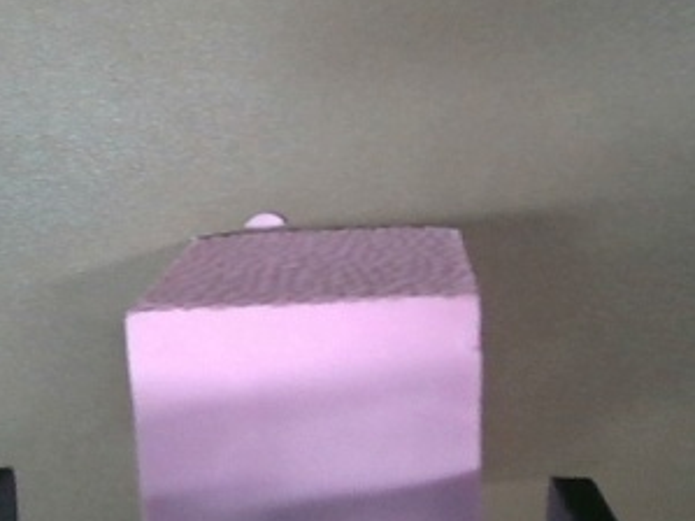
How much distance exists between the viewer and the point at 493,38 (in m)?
0.200

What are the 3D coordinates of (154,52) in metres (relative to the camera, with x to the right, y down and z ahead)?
(-0.044, -0.048, 0.203)

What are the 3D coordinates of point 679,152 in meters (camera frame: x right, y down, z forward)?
(0.075, -0.025, 0.204)

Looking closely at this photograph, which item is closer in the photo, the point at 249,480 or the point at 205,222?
the point at 249,480

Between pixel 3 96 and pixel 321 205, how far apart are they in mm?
79

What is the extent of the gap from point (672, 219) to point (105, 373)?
0.139 metres

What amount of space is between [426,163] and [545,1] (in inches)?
1.77

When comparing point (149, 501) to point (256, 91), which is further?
point (256, 91)

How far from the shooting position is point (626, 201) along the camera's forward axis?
20.6 centimetres

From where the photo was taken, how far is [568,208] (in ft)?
0.680

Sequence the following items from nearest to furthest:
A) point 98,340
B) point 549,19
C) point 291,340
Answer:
point 291,340, point 549,19, point 98,340

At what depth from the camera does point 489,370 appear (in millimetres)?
216

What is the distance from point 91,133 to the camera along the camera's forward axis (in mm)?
208

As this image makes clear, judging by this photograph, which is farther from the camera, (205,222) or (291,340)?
(205,222)

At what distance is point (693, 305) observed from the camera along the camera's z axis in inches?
8.31

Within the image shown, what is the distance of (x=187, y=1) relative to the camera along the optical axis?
7.89 inches

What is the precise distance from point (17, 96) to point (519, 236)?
0.397ft

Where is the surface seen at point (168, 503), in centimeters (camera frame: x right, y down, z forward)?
(-3.1, 4.2, 16.1)

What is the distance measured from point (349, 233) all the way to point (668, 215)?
0.240 feet

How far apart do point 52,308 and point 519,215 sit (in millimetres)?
113

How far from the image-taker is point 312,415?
156 mm

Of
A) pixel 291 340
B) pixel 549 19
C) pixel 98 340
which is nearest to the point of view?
pixel 291 340

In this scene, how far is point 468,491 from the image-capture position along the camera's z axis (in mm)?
158
